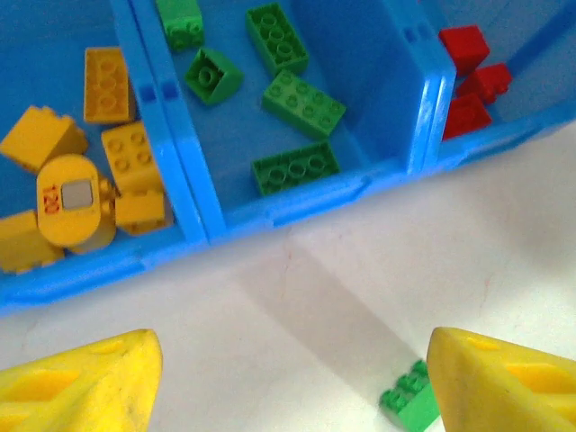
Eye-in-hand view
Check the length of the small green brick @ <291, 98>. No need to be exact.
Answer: It comes to about 6 cm.
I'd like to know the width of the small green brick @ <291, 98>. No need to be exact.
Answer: About 4 cm across.
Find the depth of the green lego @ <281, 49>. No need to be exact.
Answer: Depth: 30 cm.
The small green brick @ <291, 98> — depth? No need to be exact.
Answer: Roughly 29 cm from the viewpoint.
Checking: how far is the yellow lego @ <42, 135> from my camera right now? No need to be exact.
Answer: 24 cm, roughly.
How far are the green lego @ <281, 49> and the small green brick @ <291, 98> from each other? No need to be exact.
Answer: Best guess: 5 cm.
